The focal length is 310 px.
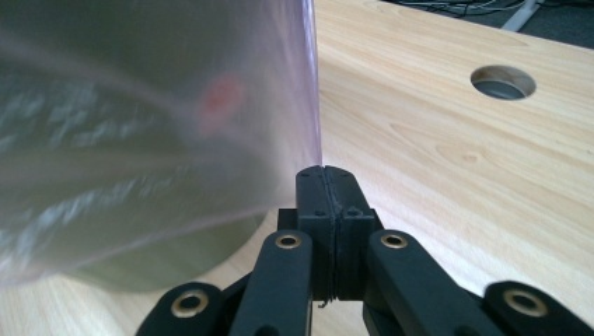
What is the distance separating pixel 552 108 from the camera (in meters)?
0.235

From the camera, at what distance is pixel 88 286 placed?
0.188 m

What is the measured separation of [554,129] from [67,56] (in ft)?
0.951

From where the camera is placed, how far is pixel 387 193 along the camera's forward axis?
0.672 feet

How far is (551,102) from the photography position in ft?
0.783

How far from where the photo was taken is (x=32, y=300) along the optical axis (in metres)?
0.187

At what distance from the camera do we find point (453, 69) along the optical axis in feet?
0.914

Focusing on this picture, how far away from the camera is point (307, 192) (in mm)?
92

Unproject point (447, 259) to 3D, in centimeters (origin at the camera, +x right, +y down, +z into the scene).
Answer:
(8.7, 5.3, 17.4)

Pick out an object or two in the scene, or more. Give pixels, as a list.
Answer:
- film (140, 126)

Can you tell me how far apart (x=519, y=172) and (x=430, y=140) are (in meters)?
0.060

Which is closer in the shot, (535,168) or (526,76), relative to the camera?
(535,168)

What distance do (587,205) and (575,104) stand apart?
0.097 metres

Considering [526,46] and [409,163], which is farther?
[526,46]

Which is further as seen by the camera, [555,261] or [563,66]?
[563,66]

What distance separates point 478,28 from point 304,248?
0.350m

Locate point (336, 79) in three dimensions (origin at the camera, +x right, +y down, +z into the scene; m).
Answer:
(0.038, -0.084, 0.288)

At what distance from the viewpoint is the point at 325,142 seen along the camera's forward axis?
0.790ft
